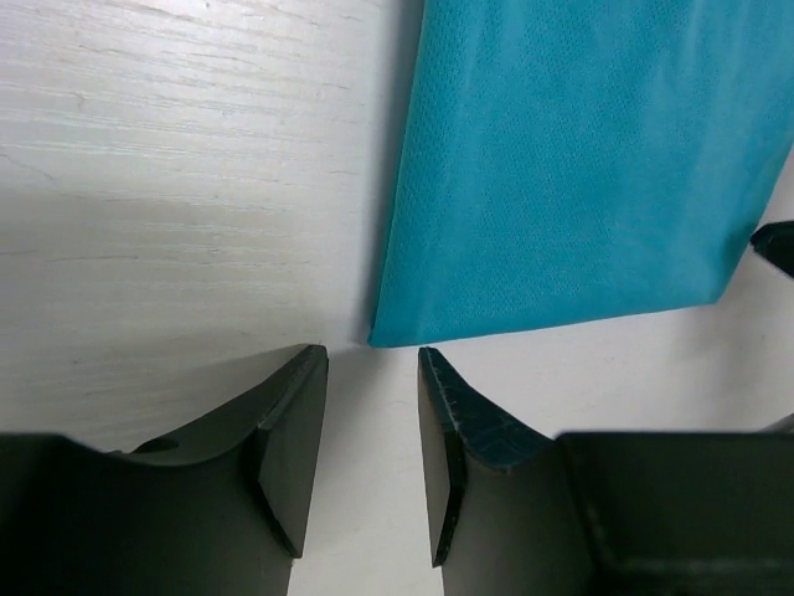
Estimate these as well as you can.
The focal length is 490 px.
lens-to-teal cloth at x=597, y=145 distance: 184mm
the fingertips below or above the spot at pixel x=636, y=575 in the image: above
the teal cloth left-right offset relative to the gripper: right: 84mm
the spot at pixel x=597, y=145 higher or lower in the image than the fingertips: higher
